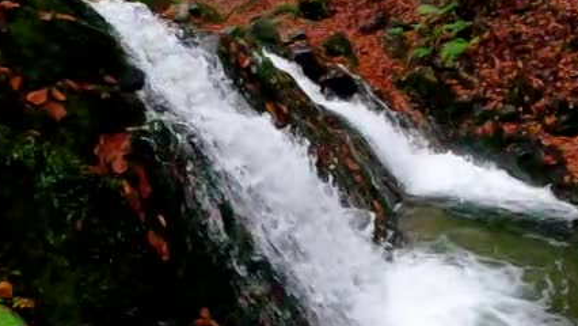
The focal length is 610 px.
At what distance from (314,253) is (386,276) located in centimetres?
96

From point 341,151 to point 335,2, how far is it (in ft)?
24.8

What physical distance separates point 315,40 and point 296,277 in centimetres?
861

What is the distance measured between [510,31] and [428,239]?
4.74 metres

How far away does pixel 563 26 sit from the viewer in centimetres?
945

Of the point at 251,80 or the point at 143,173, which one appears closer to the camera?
the point at 143,173

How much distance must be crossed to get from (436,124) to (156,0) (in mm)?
6744

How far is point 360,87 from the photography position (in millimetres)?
10342

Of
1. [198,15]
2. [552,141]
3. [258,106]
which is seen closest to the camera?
[258,106]

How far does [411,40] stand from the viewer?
11418 mm

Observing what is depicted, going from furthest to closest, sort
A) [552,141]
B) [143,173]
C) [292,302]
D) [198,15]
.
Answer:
[198,15] > [552,141] > [292,302] > [143,173]

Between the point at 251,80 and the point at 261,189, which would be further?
the point at 251,80

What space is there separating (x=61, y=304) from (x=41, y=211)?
0.52 meters

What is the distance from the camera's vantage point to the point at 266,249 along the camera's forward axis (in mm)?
4849

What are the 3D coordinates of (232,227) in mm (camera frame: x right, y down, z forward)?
(-420, 484, 4581)

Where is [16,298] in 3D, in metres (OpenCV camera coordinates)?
(-1.25, 0.62, 2.87)

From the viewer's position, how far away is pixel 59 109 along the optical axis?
382 cm

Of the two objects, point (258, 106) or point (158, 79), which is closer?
point (158, 79)

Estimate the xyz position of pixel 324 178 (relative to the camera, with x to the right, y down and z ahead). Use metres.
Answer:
(0.40, 0.17, 6.66)

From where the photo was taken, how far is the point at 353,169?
24.9 ft

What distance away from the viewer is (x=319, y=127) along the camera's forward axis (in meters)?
7.84

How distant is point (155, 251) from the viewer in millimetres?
3679

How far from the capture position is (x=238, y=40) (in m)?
7.78
